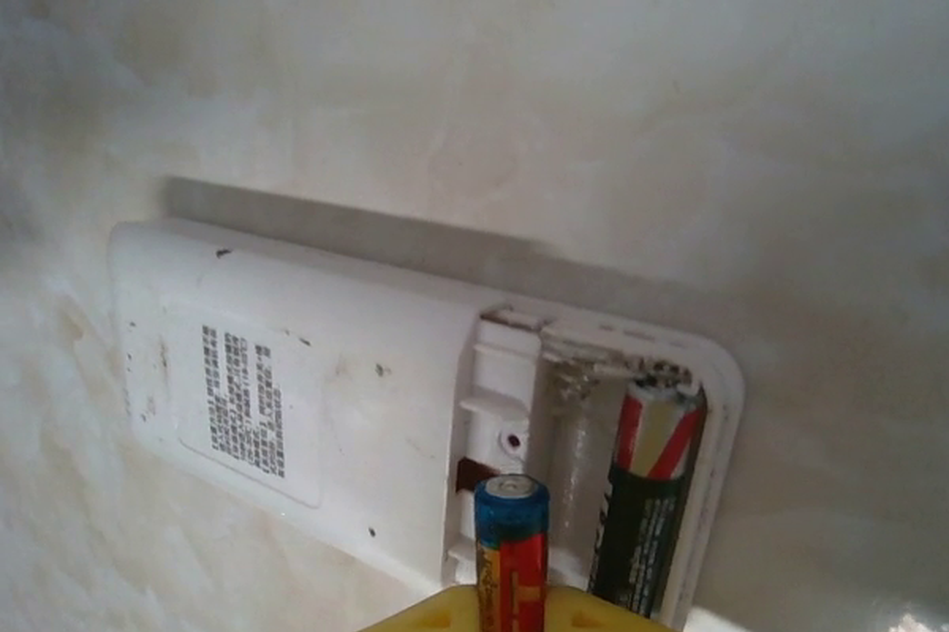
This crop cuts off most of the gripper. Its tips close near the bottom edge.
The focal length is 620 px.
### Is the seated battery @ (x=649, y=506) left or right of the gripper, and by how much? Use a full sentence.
Lining my fingers up with the seated battery @ (x=649, y=506) takes a sideways move of 0.7 in right.

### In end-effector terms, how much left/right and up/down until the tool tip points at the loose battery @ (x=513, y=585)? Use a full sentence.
You point straight at the loose battery @ (x=513, y=585) after moving 0.0 in right and 0.5 in up.

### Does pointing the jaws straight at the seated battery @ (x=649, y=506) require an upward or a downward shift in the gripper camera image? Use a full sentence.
In the wrist camera frame, the gripper points at the seated battery @ (x=649, y=506) by going up.

